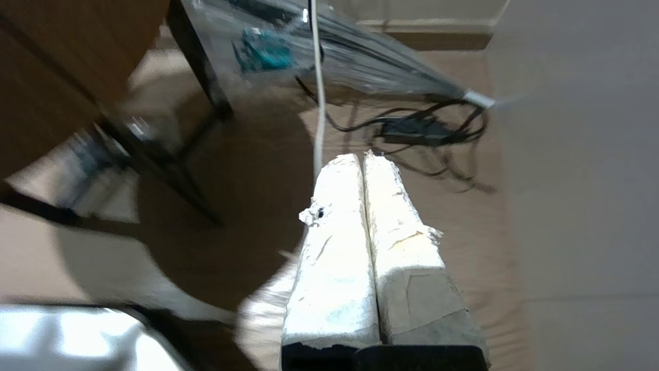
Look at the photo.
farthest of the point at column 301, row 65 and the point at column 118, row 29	the point at column 301, row 65
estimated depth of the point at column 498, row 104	718 mm
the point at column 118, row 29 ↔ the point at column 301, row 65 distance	409 mm
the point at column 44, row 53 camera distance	215 mm
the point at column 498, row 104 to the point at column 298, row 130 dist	389 mm
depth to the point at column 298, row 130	735 mm
